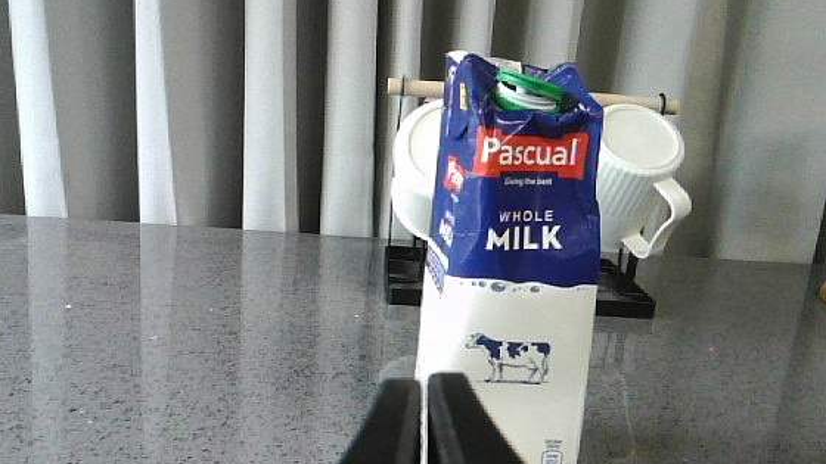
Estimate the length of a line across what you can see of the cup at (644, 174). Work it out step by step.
Actual size: about 11.8 cm
Edge pixels: (644, 108), (644, 257)
Apparent size = 257 - 108 = 149 px
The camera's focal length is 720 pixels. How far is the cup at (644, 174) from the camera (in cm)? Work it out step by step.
Distance from the camera = focal length * actual size / apparent size = 720 * 11.8 / 149 = 57.0 cm
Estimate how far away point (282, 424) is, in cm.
39.0
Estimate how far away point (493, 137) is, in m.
0.294
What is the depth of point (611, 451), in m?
0.392
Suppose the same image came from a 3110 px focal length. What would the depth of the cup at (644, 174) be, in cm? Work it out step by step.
Distance from the camera = focal length * actual size / apparent size = 3110 * 11.8 / 149 = 246.3 cm
